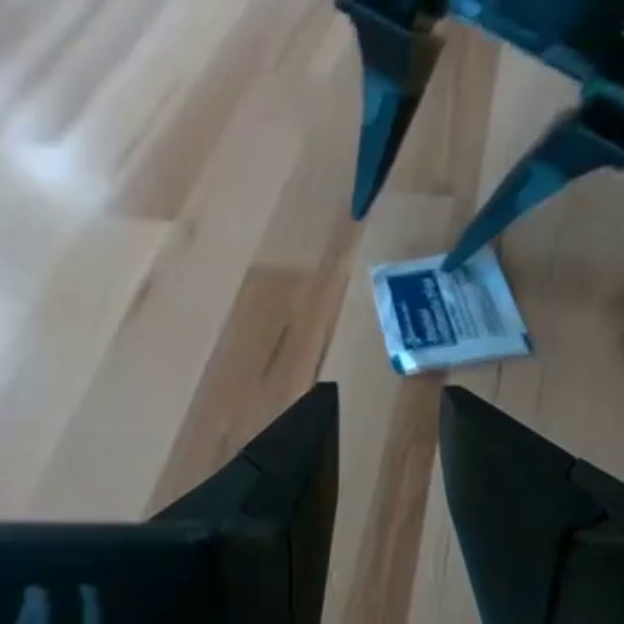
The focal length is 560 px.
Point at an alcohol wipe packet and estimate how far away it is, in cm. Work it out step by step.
Pixel: (449, 318)
Edges: (380, 322), (512, 299)
Apparent span = √((512 − 380)² + (322 − 299)²) = 134 px
Actual span ≈ 5.0 cm
Depth = focal length × actual span ÷ apparent span = 560 × 5.0 ÷ 134 = 20.9 cm
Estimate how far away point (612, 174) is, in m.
0.24
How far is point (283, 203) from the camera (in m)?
0.26
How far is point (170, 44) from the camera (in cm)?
35.2
